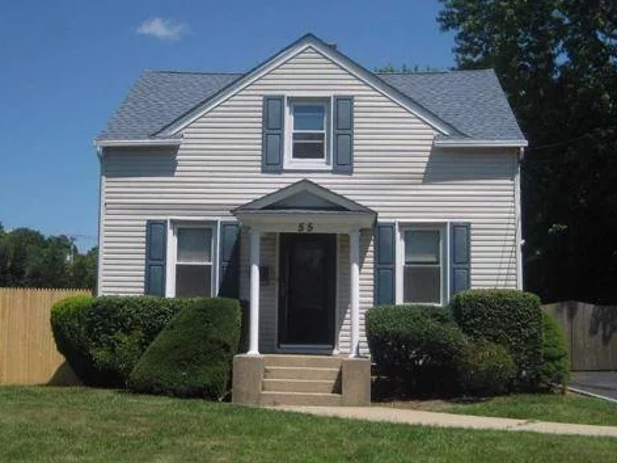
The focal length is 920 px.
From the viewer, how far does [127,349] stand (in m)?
15.0

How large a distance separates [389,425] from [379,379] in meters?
4.60

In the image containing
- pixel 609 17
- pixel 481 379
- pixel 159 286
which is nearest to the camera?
pixel 481 379

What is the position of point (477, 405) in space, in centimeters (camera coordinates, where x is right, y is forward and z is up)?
(250, 1351, -258)

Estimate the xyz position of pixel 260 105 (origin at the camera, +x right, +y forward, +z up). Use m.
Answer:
(-0.93, 17.63, 2.41)

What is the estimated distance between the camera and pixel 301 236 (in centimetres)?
1731

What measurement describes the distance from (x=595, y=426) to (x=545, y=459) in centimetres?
310

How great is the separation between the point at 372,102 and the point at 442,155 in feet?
5.46

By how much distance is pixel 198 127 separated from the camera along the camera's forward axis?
693 inches

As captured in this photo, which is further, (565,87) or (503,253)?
(565,87)

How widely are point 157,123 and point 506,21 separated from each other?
49.5ft

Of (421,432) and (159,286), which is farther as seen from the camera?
(159,286)

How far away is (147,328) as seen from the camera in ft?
50.2

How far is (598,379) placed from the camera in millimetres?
19632

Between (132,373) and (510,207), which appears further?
(510,207)

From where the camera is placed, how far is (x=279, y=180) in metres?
17.4

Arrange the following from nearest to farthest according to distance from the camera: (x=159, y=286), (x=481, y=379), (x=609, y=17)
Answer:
1. (x=481, y=379)
2. (x=159, y=286)
3. (x=609, y=17)

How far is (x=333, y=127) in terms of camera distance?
1748 centimetres

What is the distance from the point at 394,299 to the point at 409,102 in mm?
3760

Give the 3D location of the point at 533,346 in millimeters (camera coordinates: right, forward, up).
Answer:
(3585, 14551, -1834)

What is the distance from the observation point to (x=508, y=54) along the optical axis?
2923 centimetres

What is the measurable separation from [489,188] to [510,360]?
14.1ft

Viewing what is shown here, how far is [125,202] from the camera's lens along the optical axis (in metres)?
17.5
